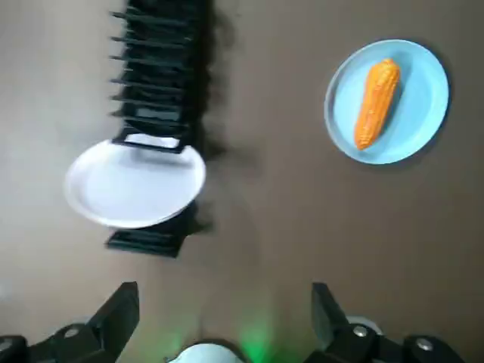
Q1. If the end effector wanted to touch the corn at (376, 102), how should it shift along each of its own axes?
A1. Right 20.1 centimetres; up 14.0 centimetres; forward 28.7 centimetres.

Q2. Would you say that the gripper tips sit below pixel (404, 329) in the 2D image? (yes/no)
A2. No.

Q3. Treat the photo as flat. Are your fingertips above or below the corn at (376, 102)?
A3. Below.

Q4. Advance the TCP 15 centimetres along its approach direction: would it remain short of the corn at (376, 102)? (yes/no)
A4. Yes.

